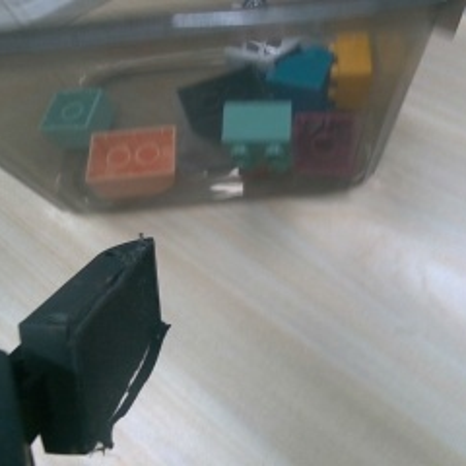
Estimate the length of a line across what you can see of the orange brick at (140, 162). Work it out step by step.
Actual size ≈ 4.2 cm
Opposite edges: (89, 167), (176, 159)
Apparent size = sqrt((176 - 89)^2 + (167 - 159)^2) = 87 px
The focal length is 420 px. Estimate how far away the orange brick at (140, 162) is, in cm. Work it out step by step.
Depth = focal length * actual size / apparent size = 420 * 4.2 / 87 = 20.3 cm
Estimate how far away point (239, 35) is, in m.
0.12
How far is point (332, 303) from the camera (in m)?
0.21
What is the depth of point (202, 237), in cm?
23.7
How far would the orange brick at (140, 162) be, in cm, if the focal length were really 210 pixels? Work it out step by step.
Depth = focal length * actual size / apparent size = 210 * 4.2 / 87 = 10.1 cm
